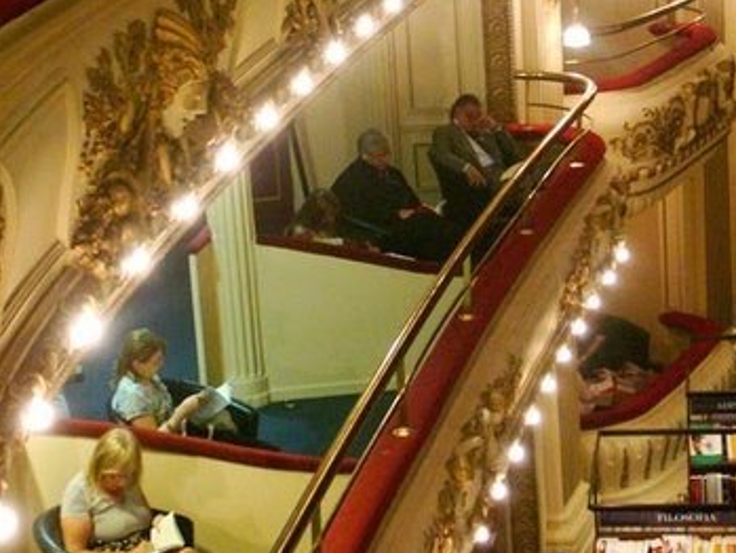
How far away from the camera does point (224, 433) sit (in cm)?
827

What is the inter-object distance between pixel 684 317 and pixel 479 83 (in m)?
3.22

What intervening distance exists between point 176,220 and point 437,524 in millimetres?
2237

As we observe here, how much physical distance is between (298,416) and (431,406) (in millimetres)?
3351

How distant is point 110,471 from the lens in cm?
677

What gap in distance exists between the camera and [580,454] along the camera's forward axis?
11.0 metres

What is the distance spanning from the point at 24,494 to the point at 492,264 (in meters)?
2.15

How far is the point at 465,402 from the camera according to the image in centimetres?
665

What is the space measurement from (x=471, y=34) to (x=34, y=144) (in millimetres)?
7021

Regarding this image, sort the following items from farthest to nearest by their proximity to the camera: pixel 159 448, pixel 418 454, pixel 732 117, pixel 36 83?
pixel 732 117 → pixel 159 448 → pixel 418 454 → pixel 36 83

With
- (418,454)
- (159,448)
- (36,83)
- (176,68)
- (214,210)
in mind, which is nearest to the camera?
(36,83)

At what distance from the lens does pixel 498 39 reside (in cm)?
1027

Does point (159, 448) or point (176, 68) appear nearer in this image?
point (176, 68)

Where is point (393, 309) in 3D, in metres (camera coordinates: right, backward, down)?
(0.13, -9.28, 0.16)

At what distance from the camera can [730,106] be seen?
41.4ft

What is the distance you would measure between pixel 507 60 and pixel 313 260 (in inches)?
68.9

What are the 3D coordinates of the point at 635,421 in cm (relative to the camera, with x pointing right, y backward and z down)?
(165, -1155, 89)

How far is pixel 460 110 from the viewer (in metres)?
9.35

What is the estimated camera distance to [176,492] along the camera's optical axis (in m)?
7.66

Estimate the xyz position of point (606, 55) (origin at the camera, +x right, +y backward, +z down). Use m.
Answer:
(1.55, -12.12, -1.44)

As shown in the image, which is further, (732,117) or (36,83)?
(732,117)

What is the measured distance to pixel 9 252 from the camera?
340 cm

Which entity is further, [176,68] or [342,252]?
[342,252]
